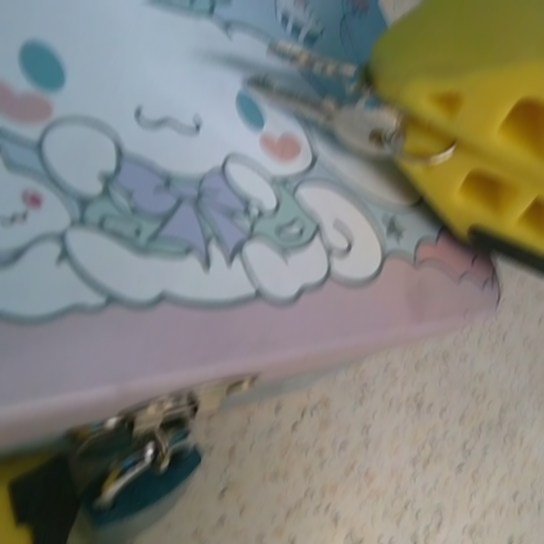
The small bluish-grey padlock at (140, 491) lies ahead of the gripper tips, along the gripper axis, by 1.1 centimeters.
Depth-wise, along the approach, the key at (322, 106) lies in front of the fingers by 3.4 centimeters.
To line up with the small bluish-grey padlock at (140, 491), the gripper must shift left.
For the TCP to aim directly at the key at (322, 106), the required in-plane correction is 0.0 centimeters right and 6.3 centimeters up.
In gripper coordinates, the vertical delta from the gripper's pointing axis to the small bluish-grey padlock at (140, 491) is 1.6 centimeters down.
